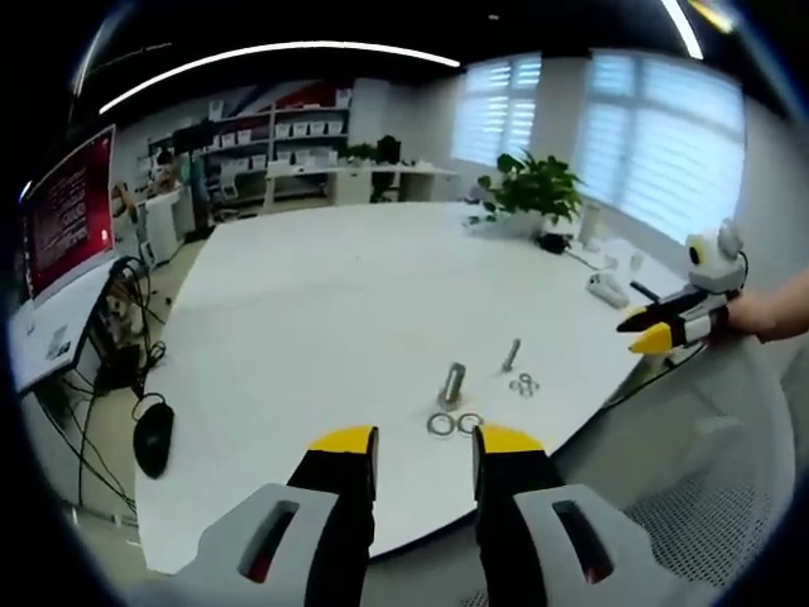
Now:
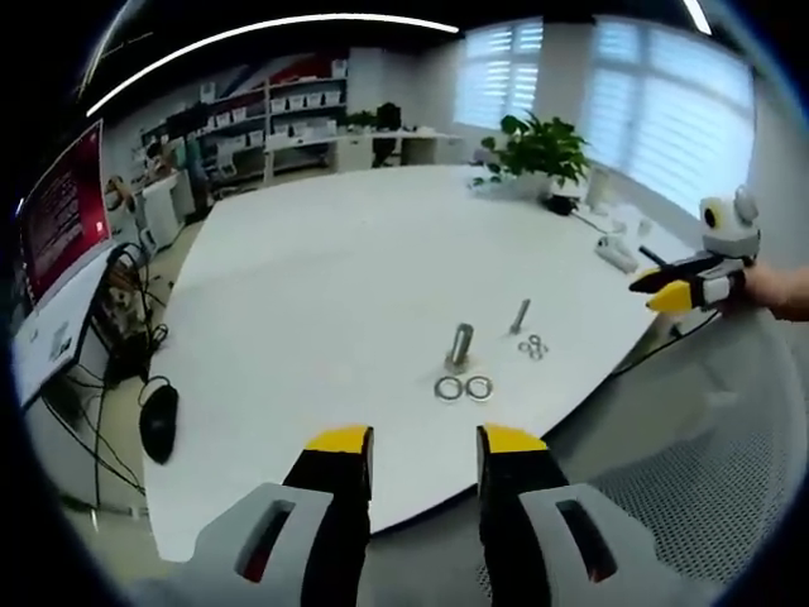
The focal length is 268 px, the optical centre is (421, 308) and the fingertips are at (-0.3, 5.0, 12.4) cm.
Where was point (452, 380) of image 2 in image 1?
[444, 416]
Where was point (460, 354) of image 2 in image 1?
[453, 392]
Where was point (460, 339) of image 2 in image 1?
[453, 378]
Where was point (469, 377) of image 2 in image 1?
[461, 414]
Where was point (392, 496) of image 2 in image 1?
[389, 522]
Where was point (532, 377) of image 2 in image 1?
[523, 414]
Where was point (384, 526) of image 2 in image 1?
[381, 552]
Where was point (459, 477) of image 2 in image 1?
[454, 504]
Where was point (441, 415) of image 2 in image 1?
[434, 450]
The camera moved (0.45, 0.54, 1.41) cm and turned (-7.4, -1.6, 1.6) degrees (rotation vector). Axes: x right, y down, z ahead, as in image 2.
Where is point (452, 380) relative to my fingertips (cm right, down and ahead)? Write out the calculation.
Same point in image 1: (444, 416)
Lens distortion: small
Without the rotation = (444, 416) rotated by (7.4, 1.6, -1.6) degrees = (453, 377)
Disparity in y = 377 - 380 = -3 px, too small to triangulate
Depth ≈ 31.9 cm
Right of the camera ≈ 3.8 cm
Down from the camera ≈ 8.8 cm
Offset = (right, down, depth) - fingertips = (3.8, 8.8, 31.9) - (-0.3, 5.0, 12.4) = (4.1, 3.8, 19.5) cm
If I closed now, would that point be between the fingertips? no
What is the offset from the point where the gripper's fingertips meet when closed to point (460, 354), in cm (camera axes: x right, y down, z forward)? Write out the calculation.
Same point in image 1: (453, 392)
Lens distortion: small
Without the rotation = (453, 392) rotated by (7.4, 1.6, -1.6) degrees = (461, 355)
Disparity in x = 461 - 460 = 1 px, too small to triangulate
Depth ≈ 31.0 cm
Right of the camera ≈ 4.7 cm
Down from the camera ≈ 5.5 cm
Offset = (right, down, depth) - fingertips = (4.7, 5.5, 31.0) - (-0.3, 5.0, 12.4) = (5.0, 0.5, 18.6) cm
If I closed now, would that point be between the fingertips? no
